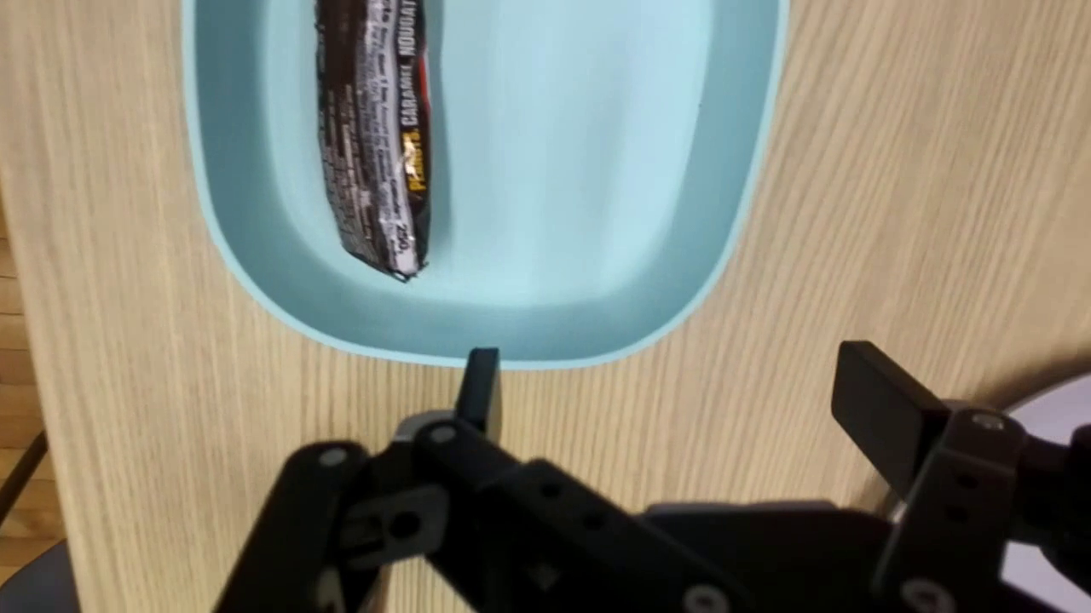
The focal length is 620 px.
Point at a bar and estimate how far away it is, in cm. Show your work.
Pixel: (375, 136)
Edge pixels: (319, 142), (430, 138)
Apparent size = √((430 − 319)² + (142 − 138)²) = 111 px
True size ≈ 3.5 cm
Distance from the camera = focal length × true size / apparent size = 620 × 3.5 / 111 = 19.5 cm
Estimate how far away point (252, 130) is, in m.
0.216
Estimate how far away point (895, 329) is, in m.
0.282
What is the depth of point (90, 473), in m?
0.258
